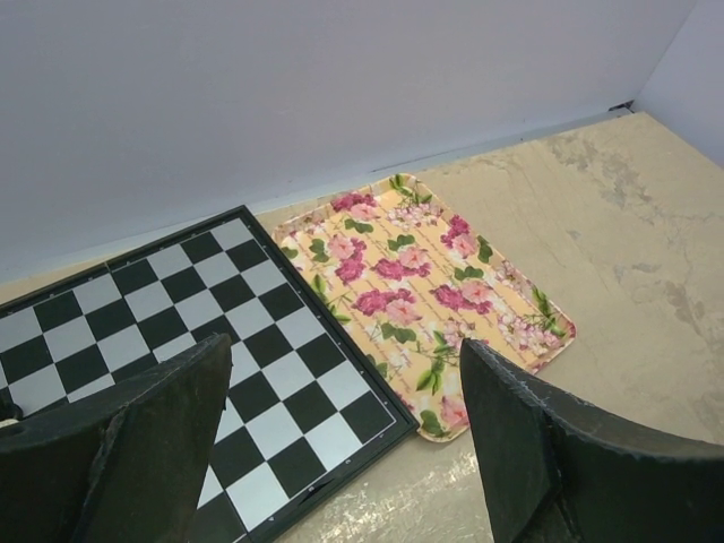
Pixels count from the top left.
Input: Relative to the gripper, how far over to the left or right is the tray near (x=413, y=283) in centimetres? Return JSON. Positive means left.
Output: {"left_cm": -5.9}
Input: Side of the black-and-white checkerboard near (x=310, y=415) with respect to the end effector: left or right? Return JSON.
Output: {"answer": "left"}
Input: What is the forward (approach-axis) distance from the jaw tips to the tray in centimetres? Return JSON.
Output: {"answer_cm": 23.8}
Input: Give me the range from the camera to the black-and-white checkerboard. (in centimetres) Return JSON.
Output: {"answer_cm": 37.6}
